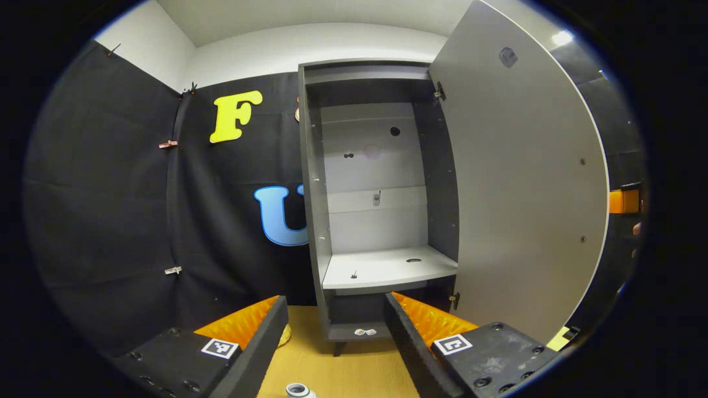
Input: Which of the cabinet @ (372, 209) and the spot at (378, 88) is at the front, depth-wise?
Output: The spot at (378, 88).
Input: What's the distance between the cabinet @ (372, 209) and the pale shelf @ (388, 268)?
Output: Roughly 26.5cm.
Input: Seen from the camera, which is farther off, the pale shelf @ (388, 268) or the spot at (239, 237)?
Output: The spot at (239, 237).
Input: Give me the depth of the spot at (329, 332).
Output: Roughly 47.0cm.
Input: Camera-to-spot at (155, 235) range?
Output: Roughly 62.3cm.
